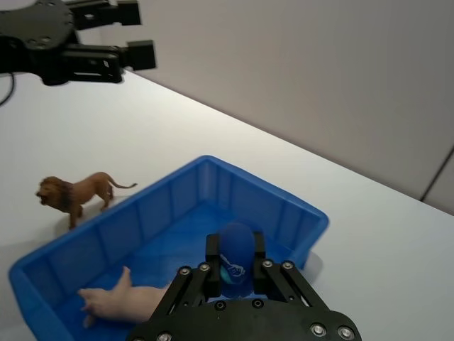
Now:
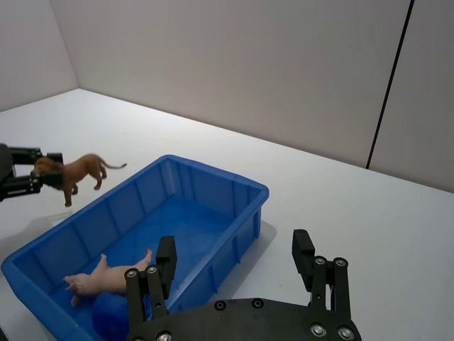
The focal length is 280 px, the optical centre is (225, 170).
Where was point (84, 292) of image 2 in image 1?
[101, 314]
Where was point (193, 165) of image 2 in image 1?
[237, 172]
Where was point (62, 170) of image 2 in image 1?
moved
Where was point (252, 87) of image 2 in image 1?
[302, 90]
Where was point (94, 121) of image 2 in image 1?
[119, 99]
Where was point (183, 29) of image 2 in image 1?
[235, 13]
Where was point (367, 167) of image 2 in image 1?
[422, 199]
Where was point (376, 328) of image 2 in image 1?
out of view
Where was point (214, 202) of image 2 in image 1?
[254, 218]
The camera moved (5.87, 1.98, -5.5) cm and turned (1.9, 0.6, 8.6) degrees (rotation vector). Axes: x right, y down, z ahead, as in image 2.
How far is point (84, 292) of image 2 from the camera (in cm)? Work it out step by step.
In image 1: (101, 314)
Lens distortion: small
With the camera's turn undone = (101, 314) rotated by (-1.9, -0.6, -8.6) degrees = (119, 344)
Disparity in y = 344 - 292 = 52 px
Pixels from centre = 344 - 170 = 174 px
Depth = (focal length * move down - pixels from centre * move ahead) / disparity = (280 * 1.98 - 174 * (-5.5)) / 52 = (554.4 - (-957)) / 52 = 1511.4 / 52 = 29.1 cm
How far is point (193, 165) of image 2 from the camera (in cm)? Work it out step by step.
In image 1: (237, 172)
Lens distortion: small
With the camera's turn undone = (237, 172) rotated by (-1.9, -0.6, -8.6) degrees = (235, 180)
Disparity in x = 235 - 193 = 42 px
Pixels from centre = 235 - 225 = 10 px
Depth = (focal length * move right - pixels from centre * move ahead) / disparity = (280 * 5.87 - 10 * (-5.5)) / 42 = (1643.6 - (-55)) / 42 = 1698.6 / 42 = 40.4 cm
